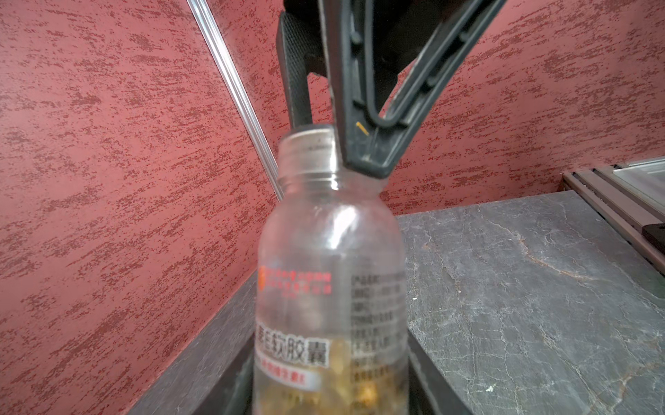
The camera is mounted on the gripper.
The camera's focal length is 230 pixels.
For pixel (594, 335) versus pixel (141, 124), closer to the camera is pixel (594, 335).
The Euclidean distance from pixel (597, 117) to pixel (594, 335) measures 42.0cm.
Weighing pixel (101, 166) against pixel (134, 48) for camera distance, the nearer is pixel (101, 166).
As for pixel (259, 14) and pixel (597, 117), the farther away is pixel (259, 14).
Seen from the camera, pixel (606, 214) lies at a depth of 37.1cm.
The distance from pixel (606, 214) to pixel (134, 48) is 92.2cm.
